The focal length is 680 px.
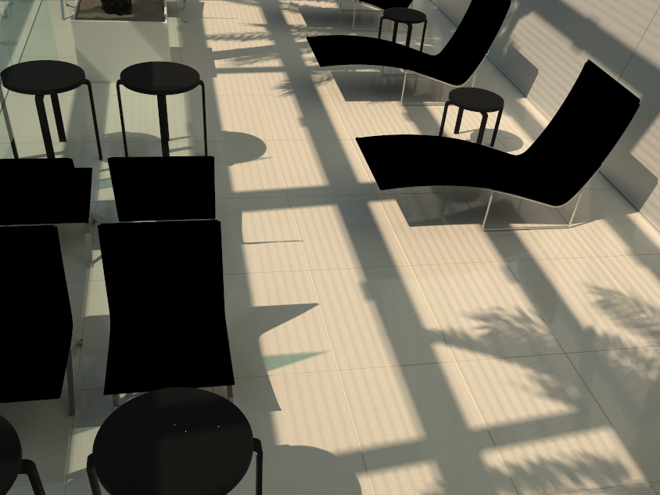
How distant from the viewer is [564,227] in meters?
6.18

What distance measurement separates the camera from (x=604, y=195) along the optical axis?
22.3 feet

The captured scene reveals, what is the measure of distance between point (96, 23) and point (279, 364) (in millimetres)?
5013

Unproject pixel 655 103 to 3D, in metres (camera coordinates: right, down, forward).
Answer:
(3.02, -1.31, 6.64)

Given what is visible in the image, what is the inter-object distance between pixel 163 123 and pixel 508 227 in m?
3.13

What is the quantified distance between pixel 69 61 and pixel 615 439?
289 inches

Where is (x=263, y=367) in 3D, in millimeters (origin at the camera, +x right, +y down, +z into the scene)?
(-432, 782, 4387)

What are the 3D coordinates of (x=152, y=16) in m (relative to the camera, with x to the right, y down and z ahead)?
(-1.98, -2.53, 8.08)

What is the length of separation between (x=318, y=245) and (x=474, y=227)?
4.71 ft

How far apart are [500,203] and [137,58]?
4.35 metres

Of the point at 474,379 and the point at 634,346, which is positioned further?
the point at 634,346

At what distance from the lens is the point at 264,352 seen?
4.51 metres

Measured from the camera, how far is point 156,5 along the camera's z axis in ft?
27.7

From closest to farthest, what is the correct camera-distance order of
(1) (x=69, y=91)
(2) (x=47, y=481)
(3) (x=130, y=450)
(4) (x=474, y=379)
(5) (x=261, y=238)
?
(3) (x=130, y=450) → (2) (x=47, y=481) → (4) (x=474, y=379) → (5) (x=261, y=238) → (1) (x=69, y=91)

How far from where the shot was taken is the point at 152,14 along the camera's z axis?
320 inches

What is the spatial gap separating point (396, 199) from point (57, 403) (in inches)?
140

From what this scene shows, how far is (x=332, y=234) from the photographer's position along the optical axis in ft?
19.0

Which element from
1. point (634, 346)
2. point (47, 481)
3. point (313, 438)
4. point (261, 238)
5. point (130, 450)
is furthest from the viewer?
point (261, 238)

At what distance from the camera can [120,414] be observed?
2.96m

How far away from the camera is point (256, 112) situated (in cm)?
773

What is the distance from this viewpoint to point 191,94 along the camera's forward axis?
7.99 meters

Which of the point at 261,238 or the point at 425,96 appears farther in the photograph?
the point at 425,96

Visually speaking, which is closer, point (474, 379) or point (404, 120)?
point (474, 379)
